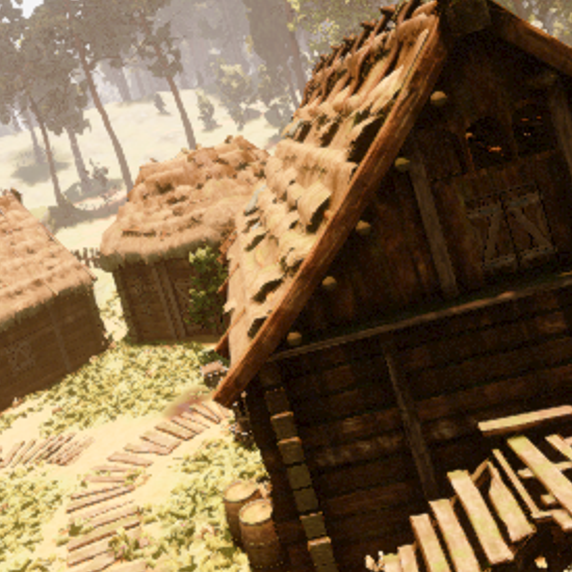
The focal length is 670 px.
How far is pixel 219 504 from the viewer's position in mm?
13838

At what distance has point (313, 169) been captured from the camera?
12307 mm

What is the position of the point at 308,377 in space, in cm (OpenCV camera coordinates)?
(24, 123, 1018)

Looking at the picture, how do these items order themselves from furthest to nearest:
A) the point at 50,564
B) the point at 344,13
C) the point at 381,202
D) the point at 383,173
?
the point at 344,13 → the point at 50,564 → the point at 381,202 → the point at 383,173

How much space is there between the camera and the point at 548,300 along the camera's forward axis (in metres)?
10.2

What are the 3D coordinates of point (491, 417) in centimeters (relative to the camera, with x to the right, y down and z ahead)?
(275, 171, 1054)

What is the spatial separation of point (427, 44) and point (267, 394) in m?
5.30

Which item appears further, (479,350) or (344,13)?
(344,13)

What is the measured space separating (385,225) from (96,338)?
21.4 m

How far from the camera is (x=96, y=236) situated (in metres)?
58.2

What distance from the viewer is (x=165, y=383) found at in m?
20.7

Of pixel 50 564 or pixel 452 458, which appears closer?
pixel 452 458

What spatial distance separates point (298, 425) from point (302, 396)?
17.2 inches

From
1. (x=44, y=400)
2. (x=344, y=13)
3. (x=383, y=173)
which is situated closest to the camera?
(x=383, y=173)

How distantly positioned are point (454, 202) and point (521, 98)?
5.61 ft

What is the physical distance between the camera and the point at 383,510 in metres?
10.8

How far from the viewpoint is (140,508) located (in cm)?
1440

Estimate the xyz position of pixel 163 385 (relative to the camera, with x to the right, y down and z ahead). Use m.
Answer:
(-3.86, 2.96, 20.86)

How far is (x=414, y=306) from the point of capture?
1033 cm

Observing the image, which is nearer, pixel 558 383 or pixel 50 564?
pixel 558 383

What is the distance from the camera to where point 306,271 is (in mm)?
9589

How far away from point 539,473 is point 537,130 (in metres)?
8.35

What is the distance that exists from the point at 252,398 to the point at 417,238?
333 cm
